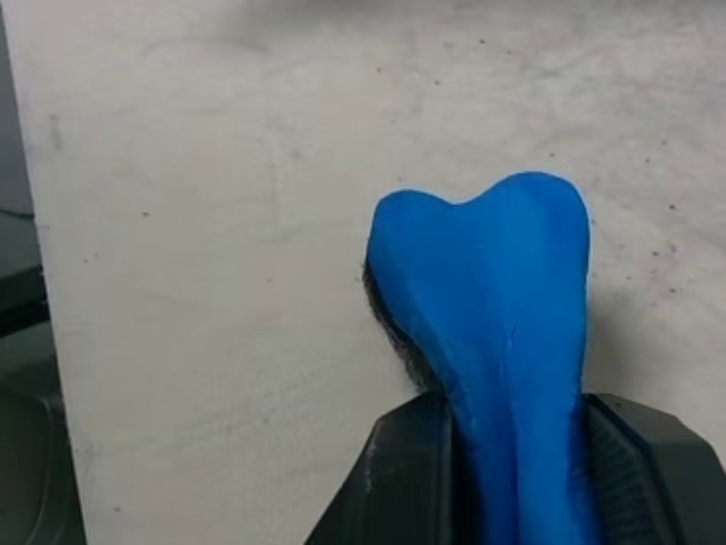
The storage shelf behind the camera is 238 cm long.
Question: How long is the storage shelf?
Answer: The storage shelf is 238 cm long.

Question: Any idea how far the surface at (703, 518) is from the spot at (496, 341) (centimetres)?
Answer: approximately 3.7 cm

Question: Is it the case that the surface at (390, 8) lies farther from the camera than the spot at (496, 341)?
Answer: yep

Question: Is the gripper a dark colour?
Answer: Yes, it is dark.

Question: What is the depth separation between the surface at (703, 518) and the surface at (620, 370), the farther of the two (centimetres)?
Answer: approximately 6.0 cm

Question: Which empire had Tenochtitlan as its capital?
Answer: The Aztec Empire

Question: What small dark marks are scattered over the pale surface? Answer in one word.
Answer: Specks

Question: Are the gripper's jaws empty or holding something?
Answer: The jaws are holding something between them.

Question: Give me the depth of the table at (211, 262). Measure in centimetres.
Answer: approximately 14.2 cm

